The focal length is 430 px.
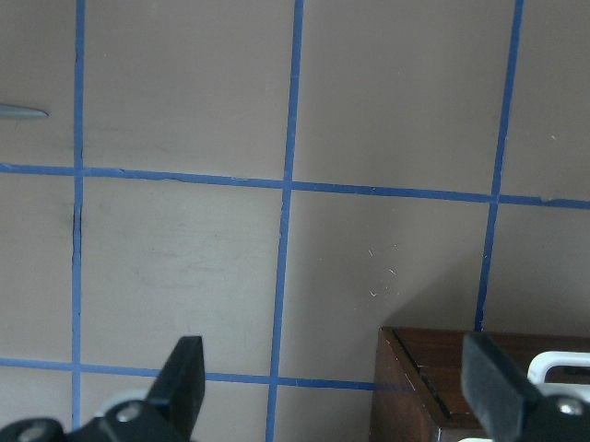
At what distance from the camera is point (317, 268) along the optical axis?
50.3 centimetres

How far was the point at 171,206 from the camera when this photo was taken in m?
0.50

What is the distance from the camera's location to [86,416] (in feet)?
1.69

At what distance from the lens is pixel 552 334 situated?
50.7 centimetres

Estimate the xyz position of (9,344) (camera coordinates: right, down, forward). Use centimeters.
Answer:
(-34.7, 15.0, 50.9)

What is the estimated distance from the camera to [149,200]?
497mm

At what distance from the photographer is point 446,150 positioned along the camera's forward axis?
1.614 ft

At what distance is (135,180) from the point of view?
1.624 ft

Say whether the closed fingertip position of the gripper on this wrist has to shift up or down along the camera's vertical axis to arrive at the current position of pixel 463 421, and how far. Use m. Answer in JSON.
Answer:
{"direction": "down", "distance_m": 0.095}

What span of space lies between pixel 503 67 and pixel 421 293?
276 millimetres

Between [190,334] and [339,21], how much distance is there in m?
0.40

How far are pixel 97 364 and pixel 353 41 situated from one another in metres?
0.48

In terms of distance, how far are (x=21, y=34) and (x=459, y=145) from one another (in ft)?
1.70

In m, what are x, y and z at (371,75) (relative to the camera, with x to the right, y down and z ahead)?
(0.083, -0.164, 0.486)

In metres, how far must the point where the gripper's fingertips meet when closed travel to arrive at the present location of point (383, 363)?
0.34

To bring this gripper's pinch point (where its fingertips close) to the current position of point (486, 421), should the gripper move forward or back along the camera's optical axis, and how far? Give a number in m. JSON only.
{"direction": "back", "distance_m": 0.032}

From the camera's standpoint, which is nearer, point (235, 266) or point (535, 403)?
point (535, 403)

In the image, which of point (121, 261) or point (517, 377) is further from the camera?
point (121, 261)

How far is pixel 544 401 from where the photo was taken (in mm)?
105

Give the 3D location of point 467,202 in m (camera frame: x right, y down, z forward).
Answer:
(0.197, -0.021, 0.496)

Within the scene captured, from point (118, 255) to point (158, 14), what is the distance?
281 mm

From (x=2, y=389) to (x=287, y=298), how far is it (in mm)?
363

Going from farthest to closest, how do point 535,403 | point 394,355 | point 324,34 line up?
point 324,34
point 394,355
point 535,403

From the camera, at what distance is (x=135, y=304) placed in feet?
1.66

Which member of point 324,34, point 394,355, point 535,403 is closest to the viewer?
point 535,403

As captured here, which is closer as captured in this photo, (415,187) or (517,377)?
(517,377)

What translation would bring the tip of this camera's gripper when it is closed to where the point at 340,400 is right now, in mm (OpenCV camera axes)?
(38, 160, 354)
